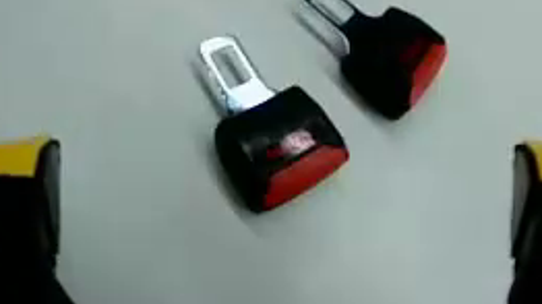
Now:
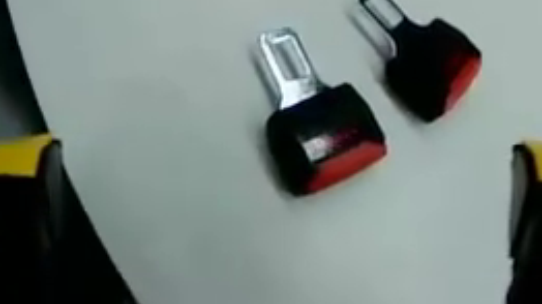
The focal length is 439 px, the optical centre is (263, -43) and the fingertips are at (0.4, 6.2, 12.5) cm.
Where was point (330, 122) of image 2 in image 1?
[282, 129]
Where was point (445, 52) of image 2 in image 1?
[403, 43]
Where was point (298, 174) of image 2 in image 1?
[254, 188]
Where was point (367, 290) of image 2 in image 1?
[337, 303]
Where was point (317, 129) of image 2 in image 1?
[269, 137]
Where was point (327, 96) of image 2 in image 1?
[276, 101]
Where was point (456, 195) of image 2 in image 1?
[428, 195]
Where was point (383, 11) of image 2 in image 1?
[332, 6]
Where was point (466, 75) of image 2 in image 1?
[430, 65]
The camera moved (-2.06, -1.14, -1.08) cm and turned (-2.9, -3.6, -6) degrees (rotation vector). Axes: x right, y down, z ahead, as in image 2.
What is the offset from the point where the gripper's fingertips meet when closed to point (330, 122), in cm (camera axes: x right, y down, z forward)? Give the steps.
Same point in image 1: (282, 129)
Lens distortion: too large to triangulate
Depth ≈ 19.9 cm
Right of the camera ≈ 3.3 cm
Down from the camera ≈ 8.0 cm
Offset = (right, down, depth) − fingertips = (3.3, 8.0, 19.9) − (0.4, 6.2, 12.5) = (2.9, 1.8, 7.4) cm
Would closing now pinch that exact spot? no
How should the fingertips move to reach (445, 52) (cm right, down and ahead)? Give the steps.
Same point in image 1: (403, 43)
Lens distortion: too large to triangulate
Depth ≈ 23.1 cm
Right of the camera ≈ 10.4 cm
Down from the camera ≈ 5.4 cm
Offset = (right, down, depth) − fingertips = (10.4, 5.4, 23.1) − (0.4, 6.2, 12.5) = (10.0, -0.8, 10.6) cm
Would closing now pinch that exact spot? no
